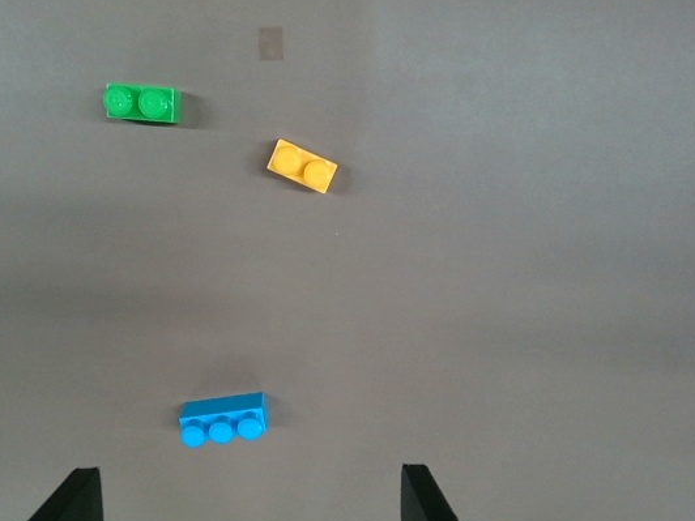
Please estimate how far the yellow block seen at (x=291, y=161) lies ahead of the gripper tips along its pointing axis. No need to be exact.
roughly 13 in

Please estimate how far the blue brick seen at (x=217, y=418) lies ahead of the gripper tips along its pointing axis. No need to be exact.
roughly 15 in

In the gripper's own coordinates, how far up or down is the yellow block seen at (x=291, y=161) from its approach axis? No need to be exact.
6 in up

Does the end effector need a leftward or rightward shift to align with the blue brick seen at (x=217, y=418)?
left

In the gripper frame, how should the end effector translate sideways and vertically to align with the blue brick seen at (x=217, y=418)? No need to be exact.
3 in left / 5 in down

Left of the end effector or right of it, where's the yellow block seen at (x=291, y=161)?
right

